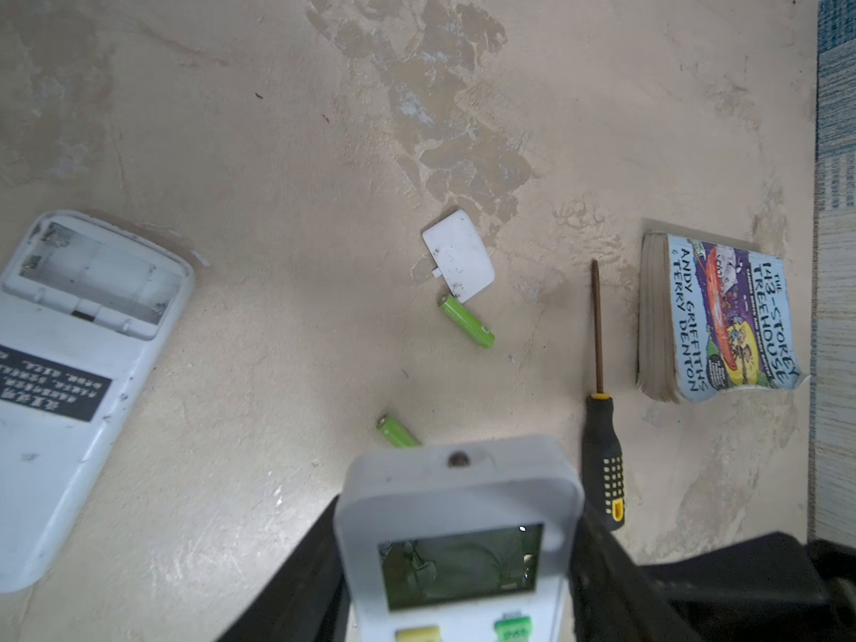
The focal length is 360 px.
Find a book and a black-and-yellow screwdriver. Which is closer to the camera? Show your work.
Book: at (716, 324), depth ≈ 31.8 cm
Black-and-yellow screwdriver: at (602, 446), depth ≈ 26.8 cm
Compare the depths: 26.8 < 31.8
Answer: black-and-yellow screwdriver
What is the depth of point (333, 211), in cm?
19.8
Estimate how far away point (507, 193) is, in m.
0.248
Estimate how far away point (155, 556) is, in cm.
16.7
